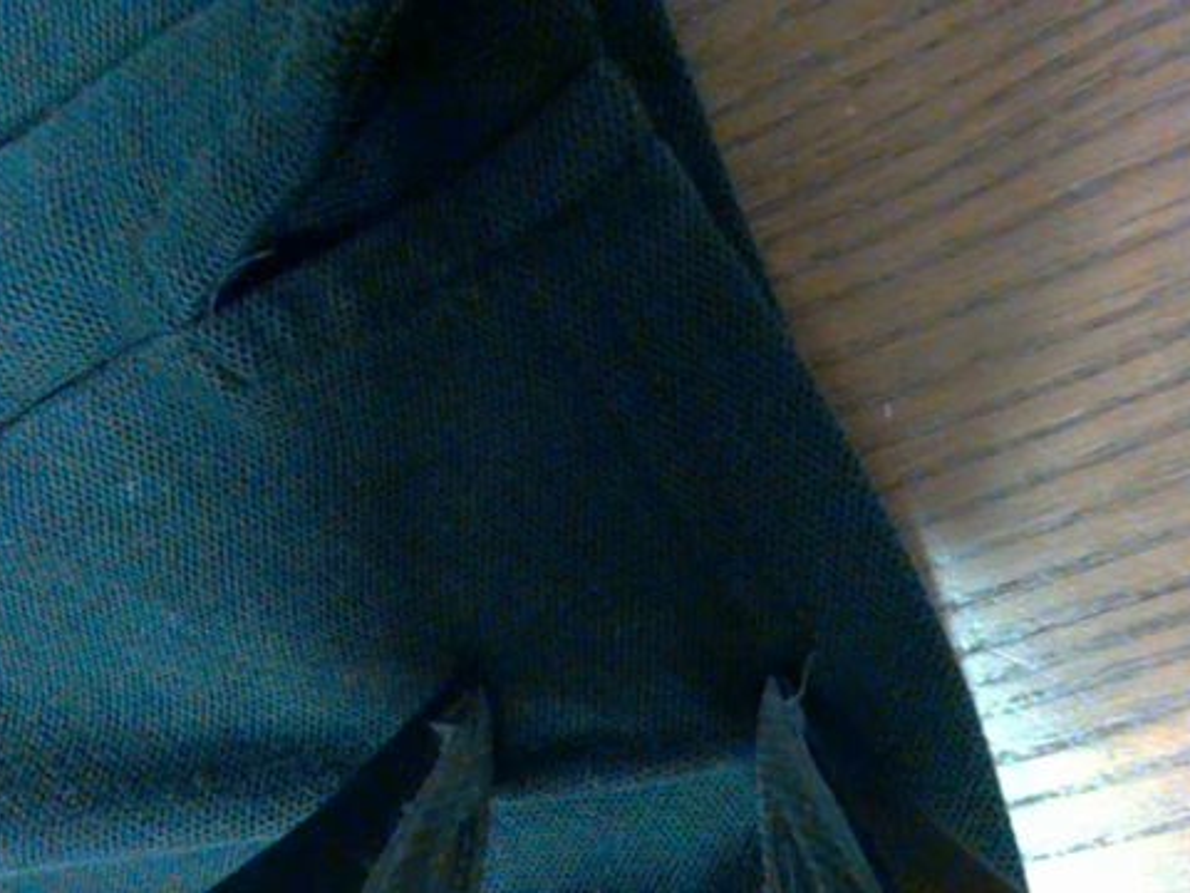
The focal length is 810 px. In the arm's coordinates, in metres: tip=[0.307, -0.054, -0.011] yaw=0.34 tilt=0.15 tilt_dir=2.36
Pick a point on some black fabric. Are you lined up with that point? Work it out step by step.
Black fabric: pixel (335, 420)
Going straight down, the gripper lands at: (628, 738)
Offset right in the picture ≈ -0.032 m
Offset up in the picture ≈ 0.038 m
Picture right, in the arm's axes = (cos(yaw), sin(yaw)) = (cos(0.34), sin(0.34)) = (0.943, 0.333)
Picture up, in the arm's axes = (-sin(yaw), cos(yaw)) = (-0.333, 0.943)
Move = offset right × picture right + offset up × picture up = -0.032 × (0.943, 0.333) + 0.038 × (-0.333, 0.943) = (-0.043, 0.025) m
Goal = tip + move = (0.307, -0.054) + (-0.043, 0.025) = (0.264, -0.029) m
Length of the move = √((-0.043)² + 0.025²) = 0.050 m
Lined up (within 0.02 m)? 0.050 ≥ 0.02, so no
